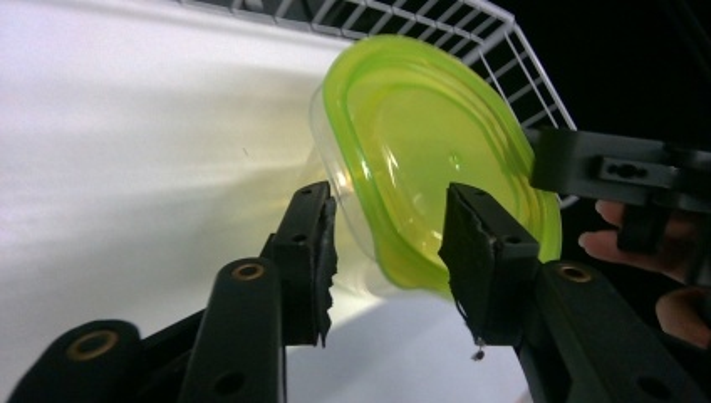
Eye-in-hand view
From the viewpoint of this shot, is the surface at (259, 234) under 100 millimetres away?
no
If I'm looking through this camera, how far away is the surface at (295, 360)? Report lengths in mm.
332
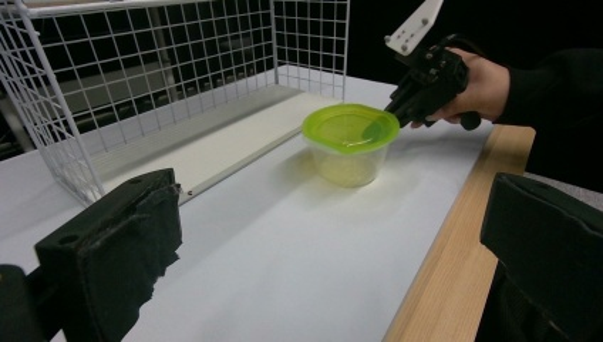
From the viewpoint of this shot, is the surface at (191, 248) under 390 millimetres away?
yes
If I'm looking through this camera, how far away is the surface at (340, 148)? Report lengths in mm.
315
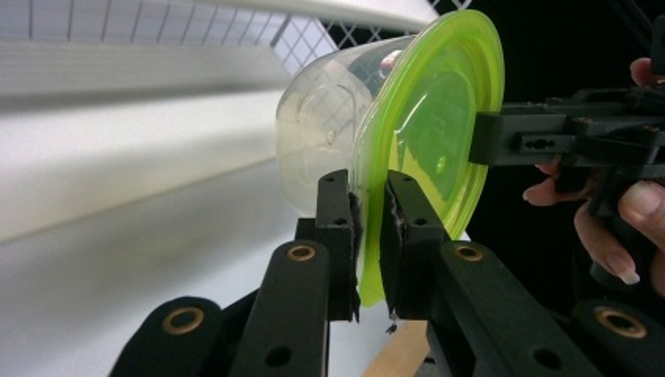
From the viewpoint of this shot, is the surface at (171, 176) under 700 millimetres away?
yes
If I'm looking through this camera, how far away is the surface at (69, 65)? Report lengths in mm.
275
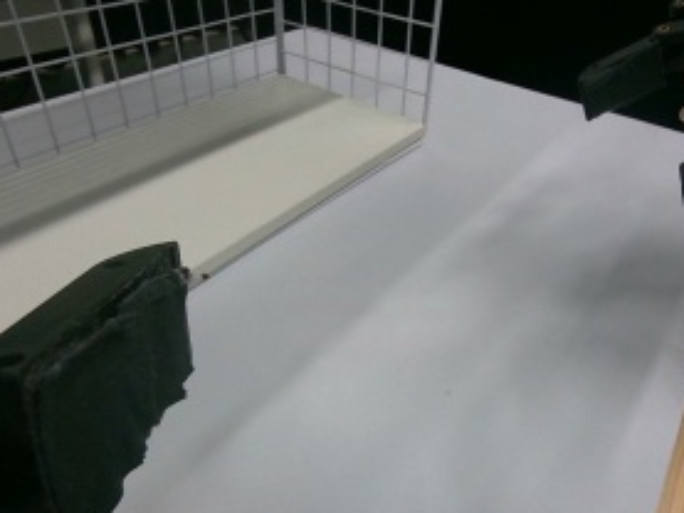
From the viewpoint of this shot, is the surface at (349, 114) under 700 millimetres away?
yes
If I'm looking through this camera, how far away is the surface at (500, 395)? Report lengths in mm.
232
